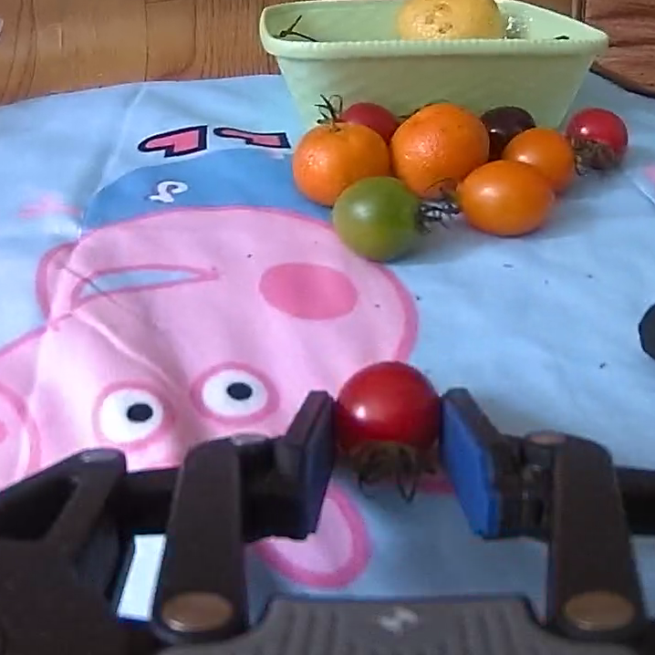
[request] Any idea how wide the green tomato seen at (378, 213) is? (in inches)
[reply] 1.1
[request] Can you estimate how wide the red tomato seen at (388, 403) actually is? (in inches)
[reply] 0.9
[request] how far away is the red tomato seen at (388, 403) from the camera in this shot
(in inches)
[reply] 5.6
